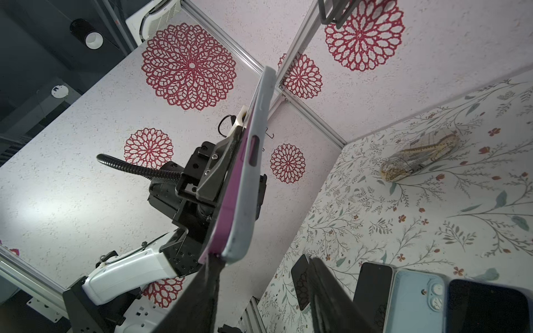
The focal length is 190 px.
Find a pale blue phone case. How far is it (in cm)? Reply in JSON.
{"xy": [415, 313], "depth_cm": 26.8}
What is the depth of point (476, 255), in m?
0.26
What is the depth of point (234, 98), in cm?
82.8
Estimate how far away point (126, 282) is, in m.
0.33
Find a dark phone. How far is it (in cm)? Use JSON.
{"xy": [372, 289], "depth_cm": 33.7}
